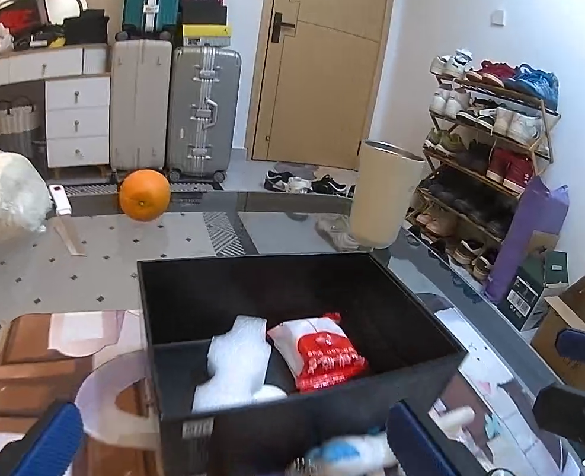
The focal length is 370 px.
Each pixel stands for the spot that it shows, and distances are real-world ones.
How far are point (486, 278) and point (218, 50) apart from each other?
1.65 meters

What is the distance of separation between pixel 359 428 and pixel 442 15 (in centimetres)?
249.9

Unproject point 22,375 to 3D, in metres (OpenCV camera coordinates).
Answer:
(-0.183, 0.089, 0.185)

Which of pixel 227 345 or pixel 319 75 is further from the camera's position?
pixel 319 75

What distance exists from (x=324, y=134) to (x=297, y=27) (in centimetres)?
81.4

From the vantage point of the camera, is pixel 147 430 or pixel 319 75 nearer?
pixel 147 430

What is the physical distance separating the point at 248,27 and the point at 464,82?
1.34m

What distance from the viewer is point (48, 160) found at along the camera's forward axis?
1.58 m

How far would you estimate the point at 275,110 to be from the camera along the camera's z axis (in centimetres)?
240.9

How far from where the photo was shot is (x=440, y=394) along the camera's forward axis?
206mm

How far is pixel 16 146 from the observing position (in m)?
1.50

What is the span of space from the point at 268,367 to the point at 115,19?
2.00 metres

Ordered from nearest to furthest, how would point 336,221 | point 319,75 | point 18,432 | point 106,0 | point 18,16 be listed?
point 18,432
point 336,221
point 18,16
point 106,0
point 319,75

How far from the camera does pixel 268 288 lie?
257mm

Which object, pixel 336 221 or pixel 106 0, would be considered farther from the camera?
pixel 106 0

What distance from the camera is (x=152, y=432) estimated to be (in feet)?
0.59

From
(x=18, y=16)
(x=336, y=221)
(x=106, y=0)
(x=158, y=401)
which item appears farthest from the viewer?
(x=106, y=0)

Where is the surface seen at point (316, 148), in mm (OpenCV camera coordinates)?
(186, -667, 2652)

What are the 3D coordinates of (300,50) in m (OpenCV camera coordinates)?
(0.094, -1.276, 2.252)

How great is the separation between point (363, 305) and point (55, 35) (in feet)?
6.46

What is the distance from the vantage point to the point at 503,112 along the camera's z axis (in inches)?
53.01

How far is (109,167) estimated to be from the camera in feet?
5.79

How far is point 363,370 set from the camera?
247mm
